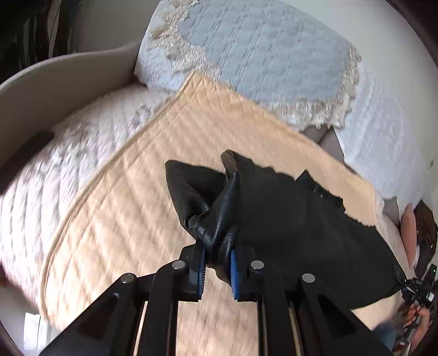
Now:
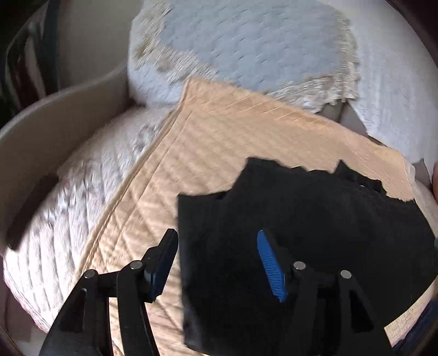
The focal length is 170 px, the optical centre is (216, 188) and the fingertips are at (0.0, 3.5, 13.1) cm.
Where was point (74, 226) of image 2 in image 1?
[65, 181]
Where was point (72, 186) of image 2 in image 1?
[67, 145]
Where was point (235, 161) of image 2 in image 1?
[215, 155]
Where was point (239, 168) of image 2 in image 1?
[217, 161]
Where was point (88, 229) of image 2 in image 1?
[78, 185]
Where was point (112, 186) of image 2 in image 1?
[105, 152]
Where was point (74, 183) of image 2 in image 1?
[69, 143]
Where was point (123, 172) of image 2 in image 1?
[117, 142]
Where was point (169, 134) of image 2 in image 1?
[164, 118]
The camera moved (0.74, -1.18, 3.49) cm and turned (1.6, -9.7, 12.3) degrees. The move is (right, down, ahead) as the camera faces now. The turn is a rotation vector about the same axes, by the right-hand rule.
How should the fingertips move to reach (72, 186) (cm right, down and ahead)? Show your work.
In image 1: (67, 145)
Lens distortion: too large to triangulate
Estimated depth: about 18.2 cm
Right of the camera: about -21.1 cm
Down from the camera: about -0.3 cm
Offset = (right, down, depth) - fingertips = (-21.1, -0.3, 18.2) - (0.0, 3.5, 13.1) = (-21.1, -3.8, 5.1) cm
Would the fingertips close on that exact spot? no
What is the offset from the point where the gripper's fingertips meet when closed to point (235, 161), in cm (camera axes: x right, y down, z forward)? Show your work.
In image 1: (215, 155)
Lens distortion: small
With the camera's turn undone = (215, 155) rotated by (-1.6, 9.7, -12.3) degrees = (237, 157)
Parallax in y = 157 - 161 = -4 px, too small to triangulate
Estimated depth: about 25.2 cm
Right of the camera = (x - centre x) * depth / focal length = (235 - 216) * 25.2 / 170 = 2.8 cm
Down from the camera = (y - centre y) * depth / focal length = (161 - 188) * 25.2 / 170 = -4.0 cm
Offset = (right, down, depth) - fingertips = (2.8, -4.0, 25.2) - (0.0, 3.5, 13.1) = (2.8, -7.5, 12.1) cm
Would the fingertips close on that exact spot? no
